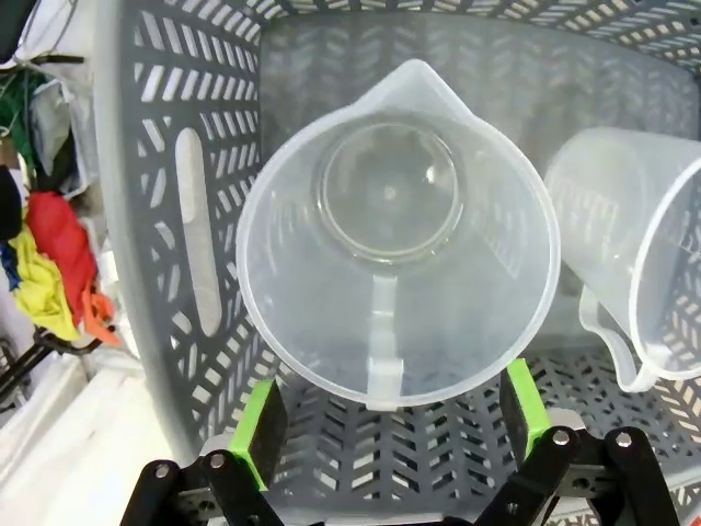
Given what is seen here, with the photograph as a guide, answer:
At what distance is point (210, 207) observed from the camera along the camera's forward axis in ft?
0.513

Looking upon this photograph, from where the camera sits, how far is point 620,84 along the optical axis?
178 millimetres

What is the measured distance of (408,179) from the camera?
0.683 feet

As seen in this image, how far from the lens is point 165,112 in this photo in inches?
4.59

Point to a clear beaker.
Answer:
(394, 230)

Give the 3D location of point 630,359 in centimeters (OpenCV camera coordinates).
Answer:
(13.4, 4.4, 15.6)

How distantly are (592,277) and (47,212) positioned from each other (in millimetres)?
1396

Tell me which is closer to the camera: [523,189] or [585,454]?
[585,454]

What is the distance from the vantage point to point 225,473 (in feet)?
0.287

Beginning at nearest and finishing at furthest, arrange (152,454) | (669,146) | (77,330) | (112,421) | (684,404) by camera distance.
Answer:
(669,146) < (684,404) < (77,330) < (112,421) < (152,454)

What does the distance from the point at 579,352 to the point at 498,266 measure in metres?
0.144

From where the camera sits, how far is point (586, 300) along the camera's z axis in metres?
0.207

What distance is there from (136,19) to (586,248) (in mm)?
187

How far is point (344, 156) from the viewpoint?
205 millimetres

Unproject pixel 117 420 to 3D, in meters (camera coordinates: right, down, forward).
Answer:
(-0.853, 0.548, 1.193)

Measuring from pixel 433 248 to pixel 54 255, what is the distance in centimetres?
128.8

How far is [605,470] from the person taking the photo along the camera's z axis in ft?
0.254

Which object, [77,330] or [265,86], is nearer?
[265,86]
